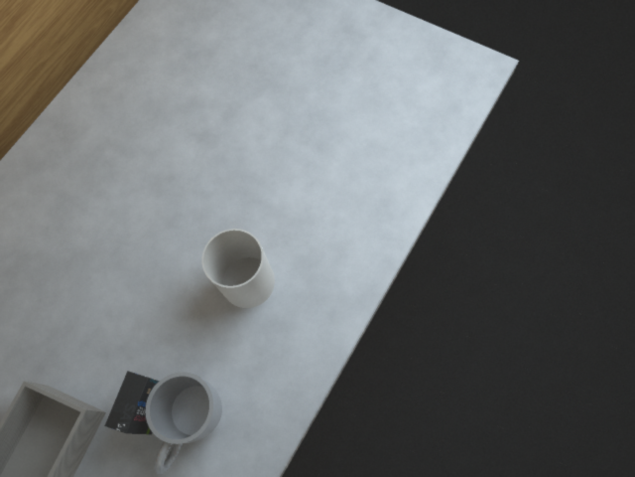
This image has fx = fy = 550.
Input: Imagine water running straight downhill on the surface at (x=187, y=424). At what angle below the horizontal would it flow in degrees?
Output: 0
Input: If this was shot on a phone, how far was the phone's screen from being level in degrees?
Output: 21
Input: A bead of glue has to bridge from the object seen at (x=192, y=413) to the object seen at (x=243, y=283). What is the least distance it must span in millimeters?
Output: 101
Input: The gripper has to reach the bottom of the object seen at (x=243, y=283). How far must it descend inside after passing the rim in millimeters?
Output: 103
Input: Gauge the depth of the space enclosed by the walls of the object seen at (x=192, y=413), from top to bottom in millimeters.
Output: 66
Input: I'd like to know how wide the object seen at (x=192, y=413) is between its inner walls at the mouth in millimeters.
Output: 69
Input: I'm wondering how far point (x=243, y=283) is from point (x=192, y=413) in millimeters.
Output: 186
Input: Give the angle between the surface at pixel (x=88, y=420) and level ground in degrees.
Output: 90
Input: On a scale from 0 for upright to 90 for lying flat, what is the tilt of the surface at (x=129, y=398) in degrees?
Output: 90
